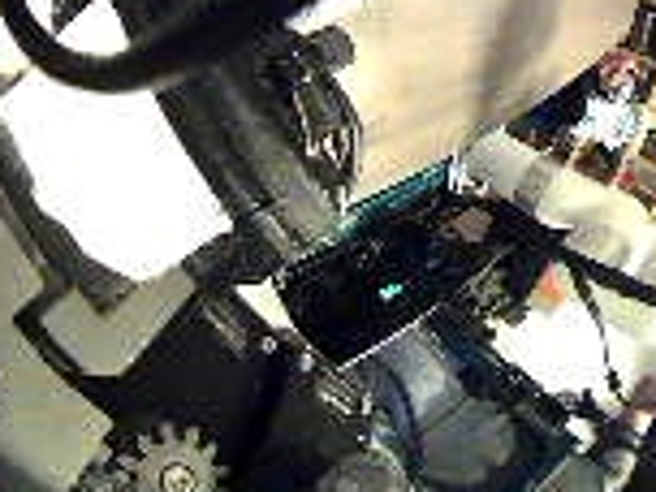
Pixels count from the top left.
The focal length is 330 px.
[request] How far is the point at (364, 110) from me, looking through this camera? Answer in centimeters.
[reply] 24.5 centimeters
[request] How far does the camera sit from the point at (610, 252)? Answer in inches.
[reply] 14.4 inches
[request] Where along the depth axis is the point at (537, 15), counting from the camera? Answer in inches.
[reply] 10.5 inches
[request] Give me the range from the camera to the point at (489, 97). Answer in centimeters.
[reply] 32.5 centimeters
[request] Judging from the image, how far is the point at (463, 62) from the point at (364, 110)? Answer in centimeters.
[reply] 12.2 centimeters
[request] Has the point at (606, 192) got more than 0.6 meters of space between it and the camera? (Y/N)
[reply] N
